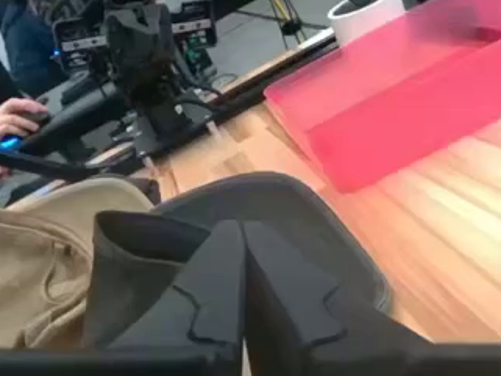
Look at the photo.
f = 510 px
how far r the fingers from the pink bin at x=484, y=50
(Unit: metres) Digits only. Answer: 0.392
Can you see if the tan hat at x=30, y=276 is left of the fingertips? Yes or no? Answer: Yes
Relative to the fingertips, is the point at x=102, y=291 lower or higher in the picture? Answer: Lower
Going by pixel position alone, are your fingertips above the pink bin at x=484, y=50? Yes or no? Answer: No
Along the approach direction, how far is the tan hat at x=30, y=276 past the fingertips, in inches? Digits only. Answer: 12.4
